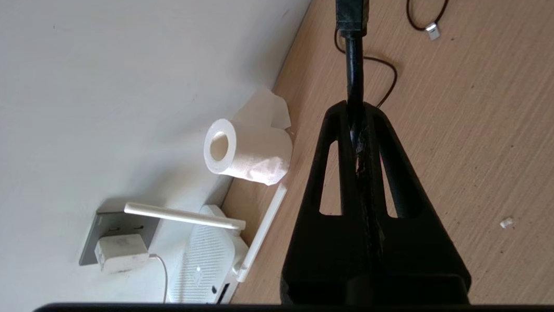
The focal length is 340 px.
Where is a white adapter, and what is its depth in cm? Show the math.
Pixel: (120, 254)
Edge pixels: (119, 235), (125, 271)
Span in pixels = sqrt((125 - 119)^2 + (271 - 235)^2) = 36 px
Physical span ≈ 5.1 cm
Depth = focal length * physical span / span in pixels = 340 * 5.1 / 36 = 48.2 cm
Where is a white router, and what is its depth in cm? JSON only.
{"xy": [207, 260], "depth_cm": 53.8}
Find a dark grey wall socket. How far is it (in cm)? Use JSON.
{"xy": [108, 228], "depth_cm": 47.6}
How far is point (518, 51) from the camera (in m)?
0.316
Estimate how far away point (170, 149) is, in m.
0.487
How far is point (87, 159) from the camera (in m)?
0.424
